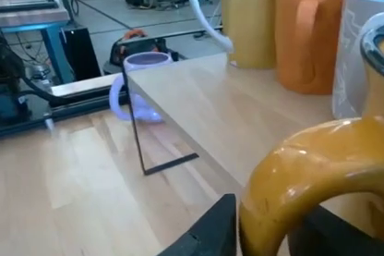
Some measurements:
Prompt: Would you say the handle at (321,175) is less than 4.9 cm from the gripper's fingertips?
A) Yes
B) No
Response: A

